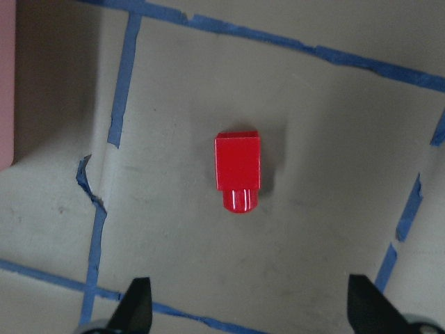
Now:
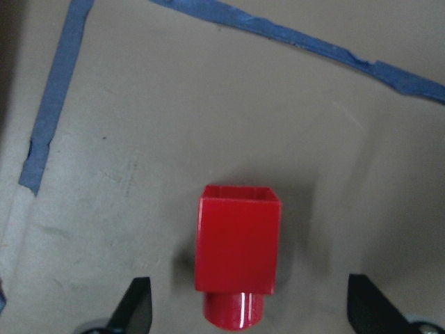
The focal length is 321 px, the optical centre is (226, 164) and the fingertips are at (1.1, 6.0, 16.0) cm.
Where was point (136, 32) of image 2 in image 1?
[167, 43]
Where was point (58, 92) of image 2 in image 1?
[124, 84]
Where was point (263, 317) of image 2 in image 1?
[259, 206]
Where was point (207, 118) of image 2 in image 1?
[215, 92]
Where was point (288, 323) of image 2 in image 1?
[276, 213]
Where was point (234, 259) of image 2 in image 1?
[237, 171]
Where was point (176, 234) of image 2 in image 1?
[203, 163]
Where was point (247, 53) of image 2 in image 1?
[235, 49]
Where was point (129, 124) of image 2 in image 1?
[169, 100]
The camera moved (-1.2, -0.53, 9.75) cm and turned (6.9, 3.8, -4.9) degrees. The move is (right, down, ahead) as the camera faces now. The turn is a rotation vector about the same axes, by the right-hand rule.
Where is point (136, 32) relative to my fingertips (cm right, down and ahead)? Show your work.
In image 1: (167, 43)
Lens distortion: small
With the camera's turn undone = (167, 43) rotated by (-6.9, -3.8, 4.9) degrees = (156, 79)
Parallax in y = 79 - 32 = 47 px
Pixels from centre = 79 - 164 = -85 px
Depth = (focal length * move down - pixels from centre * move ahead) / parallax = (321 * (-0.53) - (-85) * 9.75) / 47 = (-170.13 - (-828.75)) / 47 = 658.62 / 47 = 14.0 cm
Right of the camera = (x - centre x) * depth / focal length = (136 - 226) * 14.0 / 321 = -3.9 cm
Down from the camera = (y - centre y) * depth / focal length = (32 - 164) * 14.0 / 321 = -5.8 cm
Offset = (right, down, depth) - fingertips = (-3.9, -5.8, 14.0) - (1.1, 6.0, 16.0) = (-5.0, -11.8, -2.0) cm
Between the fingers? no
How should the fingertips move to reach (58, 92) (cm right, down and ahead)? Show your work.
In image 1: (124, 84)
Lens distortion: small
With the camera's turn undone = (124, 84) rotated by (-6.9, -3.8, 4.9) degrees = (108, 113)
Parallax in x = 108 - 58 = 50 px
Pixels from centre = 108 - 226 = -118 px
Depth = (focal length * move right - pixels from centre * move ahead) / parallax = (321 * (-1.2) - (-118) * 9.75) / 50 = (-385.2 - (-1150.5)) / 50 = 765.3 / 50 = 15.3 cm
Right of the camera = (x - centre x) * depth / focal length = (58 - 226) * 15.3 / 321 = -8.0 cm
Down from the camera = (y - centre y) * depth / focal length = (92 - 164) * 15.3 / 321 = -3.4 cm
Offset = (right, down, depth) - fingertips = (-8.0, -3.4, 15.3) - (1.1, 6.0, 16.0) = (-9.1, -9.4, -0.7) cm
Between the fingers? no
